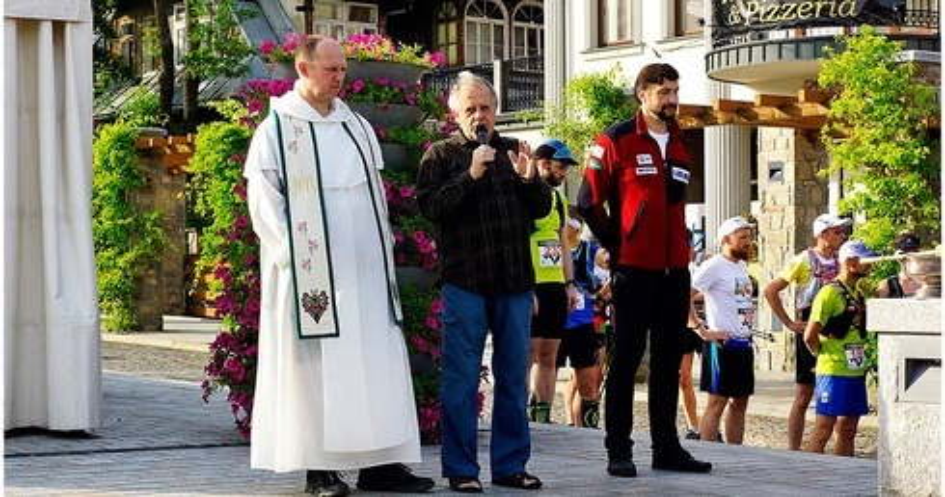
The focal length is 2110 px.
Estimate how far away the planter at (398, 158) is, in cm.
1174.2
